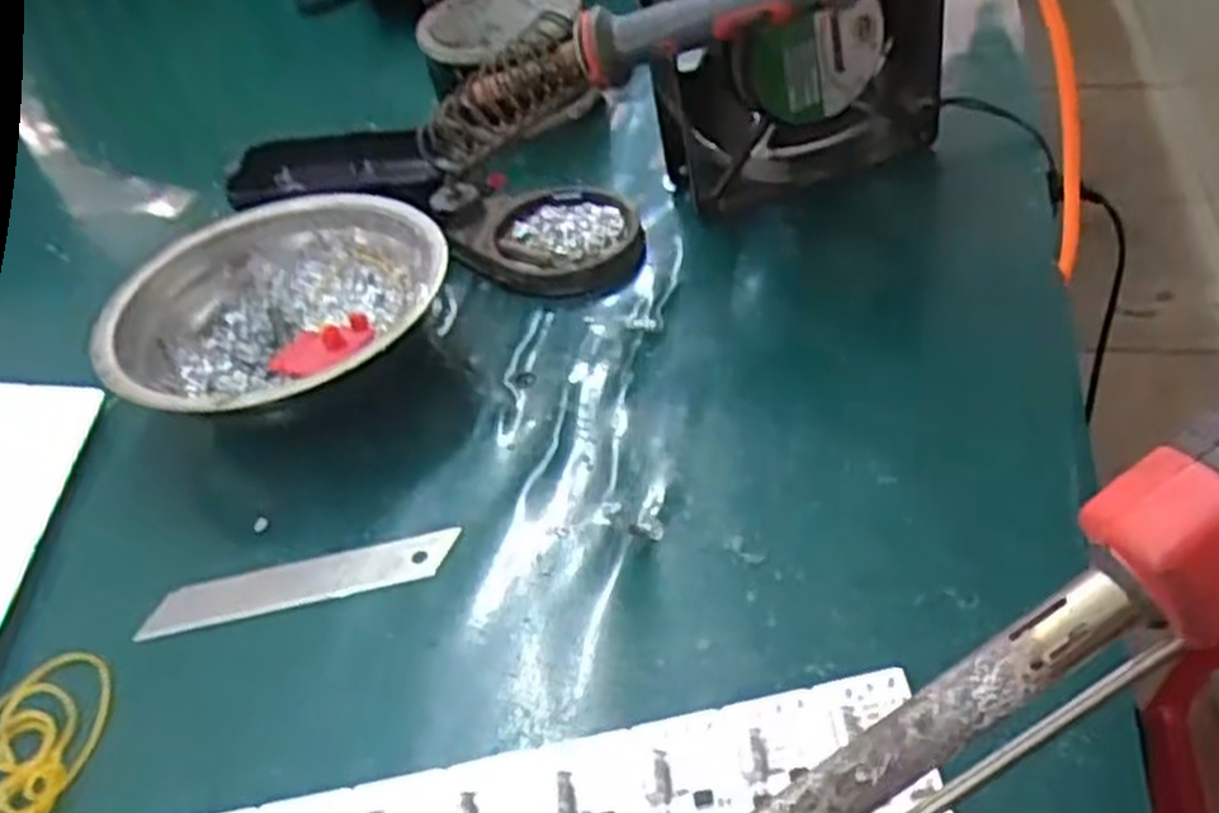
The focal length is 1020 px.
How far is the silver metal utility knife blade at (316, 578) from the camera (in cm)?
33.0
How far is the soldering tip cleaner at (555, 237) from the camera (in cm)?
44.8
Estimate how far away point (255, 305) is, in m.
0.380
